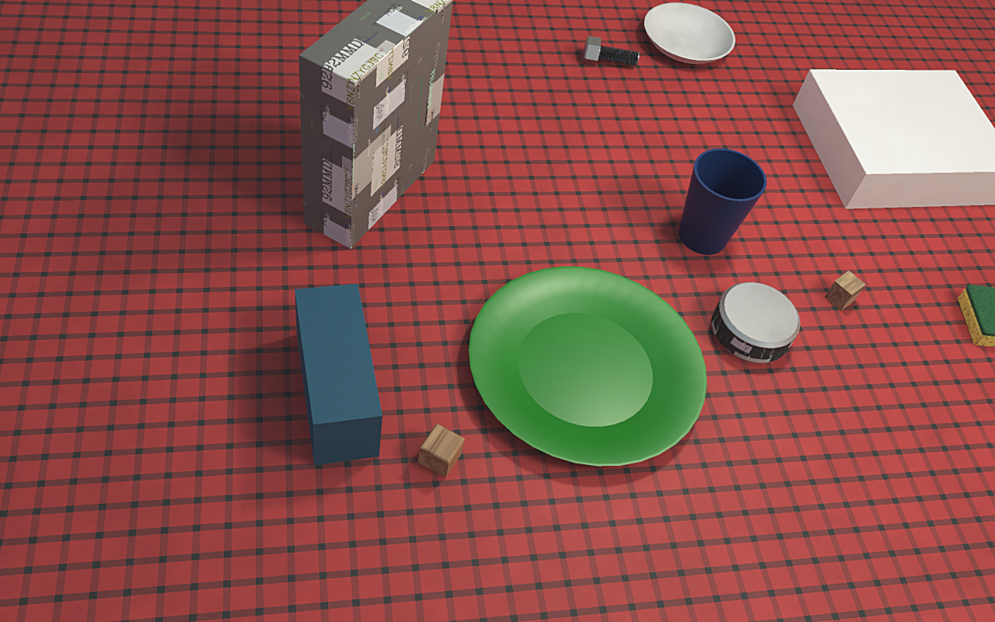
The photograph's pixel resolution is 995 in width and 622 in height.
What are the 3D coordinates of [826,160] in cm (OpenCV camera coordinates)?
(40.5, -18.5, 119.2)

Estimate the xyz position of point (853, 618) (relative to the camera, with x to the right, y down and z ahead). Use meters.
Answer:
(0.307, 0.265, 0.837)

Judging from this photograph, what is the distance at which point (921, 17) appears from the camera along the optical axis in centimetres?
143.9

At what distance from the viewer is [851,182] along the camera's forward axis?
3.744ft

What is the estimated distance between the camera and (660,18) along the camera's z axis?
1321 millimetres

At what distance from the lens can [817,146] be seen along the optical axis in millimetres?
1211

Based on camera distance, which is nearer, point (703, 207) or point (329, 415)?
point (329, 415)

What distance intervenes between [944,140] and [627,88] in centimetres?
38.8

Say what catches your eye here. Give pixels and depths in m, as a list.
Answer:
- cup [715, 211]: 1.015 m
- box [370, 112]: 0.899 m

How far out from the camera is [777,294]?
101.0 centimetres

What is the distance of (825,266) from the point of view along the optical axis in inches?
43.07

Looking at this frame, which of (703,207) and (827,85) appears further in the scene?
(827,85)

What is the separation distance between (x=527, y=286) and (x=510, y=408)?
149 mm

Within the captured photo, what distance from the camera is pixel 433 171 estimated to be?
1102mm

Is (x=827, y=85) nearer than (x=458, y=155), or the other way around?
(x=458, y=155)

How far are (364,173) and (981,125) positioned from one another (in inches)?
30.46

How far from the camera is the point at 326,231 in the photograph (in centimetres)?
101.4

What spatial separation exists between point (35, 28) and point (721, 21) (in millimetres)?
873
